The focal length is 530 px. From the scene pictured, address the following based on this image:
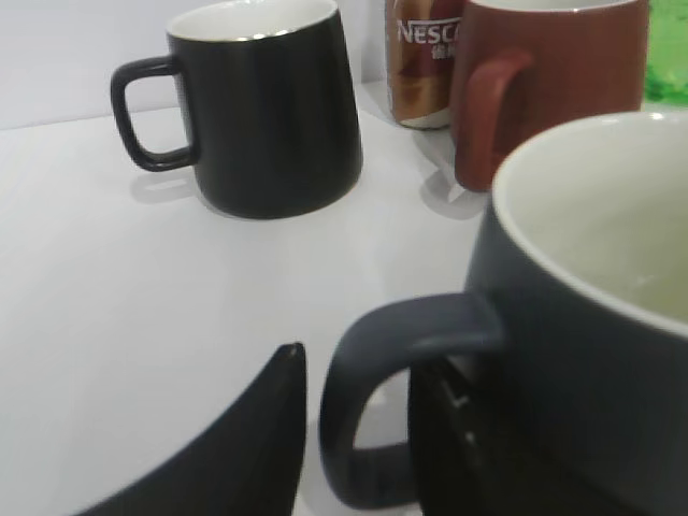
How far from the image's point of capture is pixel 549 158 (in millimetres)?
127

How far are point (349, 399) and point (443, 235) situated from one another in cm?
14.6

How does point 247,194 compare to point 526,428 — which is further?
point 247,194

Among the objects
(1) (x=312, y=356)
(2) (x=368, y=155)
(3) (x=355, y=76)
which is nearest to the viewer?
(1) (x=312, y=356)

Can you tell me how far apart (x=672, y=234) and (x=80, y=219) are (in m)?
0.261

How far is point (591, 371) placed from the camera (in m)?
0.083

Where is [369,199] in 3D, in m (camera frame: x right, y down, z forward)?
(0.013, -0.021, 0.268)

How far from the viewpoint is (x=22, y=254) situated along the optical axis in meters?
0.254

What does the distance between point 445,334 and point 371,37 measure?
353mm

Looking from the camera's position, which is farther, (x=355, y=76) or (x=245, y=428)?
(x=355, y=76)

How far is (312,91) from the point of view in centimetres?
23.6

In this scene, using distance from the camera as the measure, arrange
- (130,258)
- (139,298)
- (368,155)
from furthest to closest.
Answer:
1. (368,155)
2. (130,258)
3. (139,298)

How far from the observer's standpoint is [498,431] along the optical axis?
0.082 metres

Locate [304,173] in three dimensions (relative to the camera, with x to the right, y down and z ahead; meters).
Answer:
(-0.019, -0.032, 0.251)

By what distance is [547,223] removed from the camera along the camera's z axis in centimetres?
13.3

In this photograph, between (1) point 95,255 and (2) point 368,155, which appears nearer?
(1) point 95,255

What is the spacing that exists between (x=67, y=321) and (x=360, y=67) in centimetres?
29.2

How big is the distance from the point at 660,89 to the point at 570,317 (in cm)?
31.9

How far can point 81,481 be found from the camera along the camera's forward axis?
152mm

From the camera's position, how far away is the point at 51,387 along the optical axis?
7.17 inches

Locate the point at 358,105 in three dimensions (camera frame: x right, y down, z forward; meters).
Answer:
(0.010, -0.097, 0.381)

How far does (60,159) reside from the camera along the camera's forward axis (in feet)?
1.123

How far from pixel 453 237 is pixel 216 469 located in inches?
7.00
